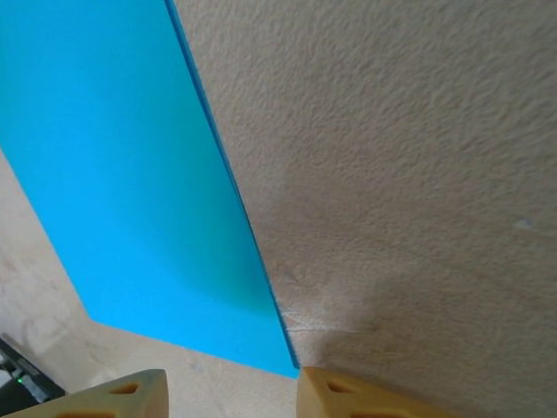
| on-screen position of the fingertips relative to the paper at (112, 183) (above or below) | Below. |
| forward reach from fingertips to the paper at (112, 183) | 3 centimetres. |
